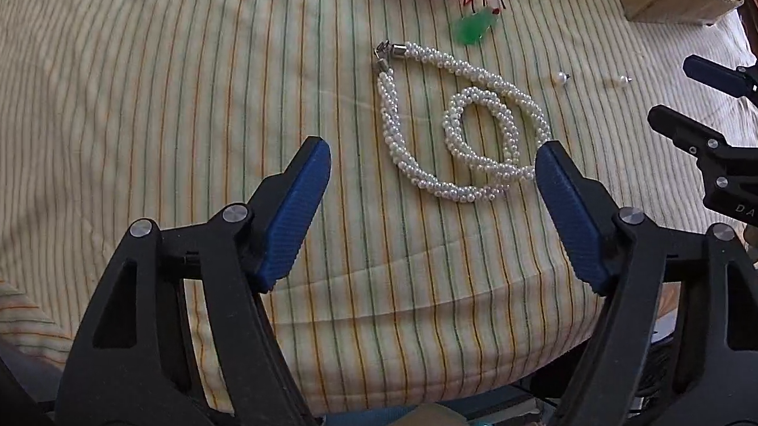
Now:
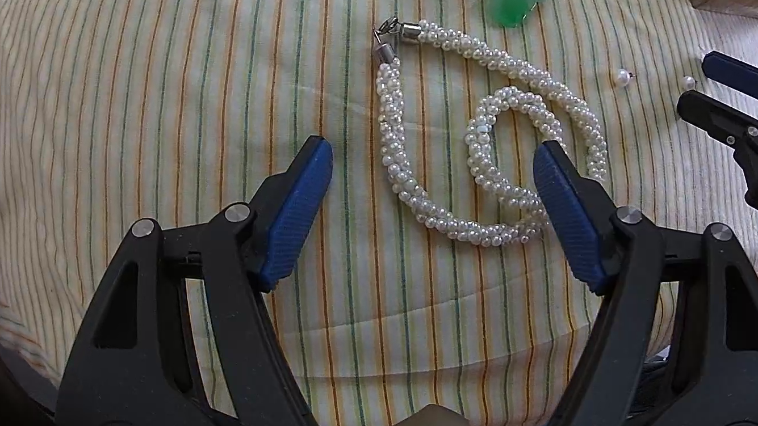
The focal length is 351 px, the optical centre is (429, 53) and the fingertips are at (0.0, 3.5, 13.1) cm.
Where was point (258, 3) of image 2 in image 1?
[285, 31]
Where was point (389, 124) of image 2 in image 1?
[389, 114]
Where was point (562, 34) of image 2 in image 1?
[511, 48]
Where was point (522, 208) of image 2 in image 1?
[487, 172]
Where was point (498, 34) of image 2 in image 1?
[461, 50]
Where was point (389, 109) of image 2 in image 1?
[388, 103]
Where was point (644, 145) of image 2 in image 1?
[583, 129]
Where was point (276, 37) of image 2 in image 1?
[301, 56]
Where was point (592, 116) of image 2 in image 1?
[536, 107]
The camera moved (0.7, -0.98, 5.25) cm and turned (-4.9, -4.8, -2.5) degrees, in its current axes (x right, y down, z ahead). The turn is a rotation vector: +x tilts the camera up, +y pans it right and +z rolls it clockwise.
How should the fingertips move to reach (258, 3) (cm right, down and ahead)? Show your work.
In image 1: (285, 31)
Lens distortion: large, but it mostly cancels out here
With the camera's turn undone = (285, 31) rotated by (4.9, 4.8, 2.5) degrees = (319, -4)
Disparity in x = 319 - 258 = 61 px
Pixels from centre = 319 - 429 = -110 px
Depth = (focal length · move right - pixels from centre · move ahead) / disparity = (351 · 0.7 - (-110) · 5.25) / 61 = (245.7 - (-577.5)) / 61 = 823.2 / 61 = 13.5 cm
Right of the camera ≈ -7.2 cm
Down from the camera ≈ -2.2 cm
From the fingertips = (right, down, depth) - fingertips = (-7.2, -2.2, 13.5) - (0.0, 3.5, 13.1) = (-7.2, -5.7, 0.4) cm
If I closed now, would that point be between the fingertips? no
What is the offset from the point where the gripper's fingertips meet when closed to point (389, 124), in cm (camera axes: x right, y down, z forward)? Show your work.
In image 1: (389, 114)
Lens distortion: small
With the camera's turn undone = (389, 114) rotated by (4.9, 4.8, 2.5) degrees = (417, 82)
Disparity in y = 82 - 124 = -42 px
Pixels from centre = 82 - 53 = 29 px
Depth = (focal length · move down - pixels from centre · move ahead) / disparity = (351 · (-0.98) - 29 · 5.25) / (-42) = (-343.98 - 152.25) / (-42) = -496.23 / (-42) = 11.8 cm
Right of the camera = (x - centre x) · depth / focal length = (389 - 429) · 11.8 / 351 = -1.3 cm
Down from the camera = (y - centre y) · depth / focal length = (124 - 53) · 11.8 / 351 = 2.4 cm
From the fingertips = (right, down, depth) - fingertips = (-1.3, 2.4, 11.8) - (0.0, 3.5, 13.1) = (-1.3, -1.1, -1.3) cm
If I closed now, would that point be between the fingertips? maybe
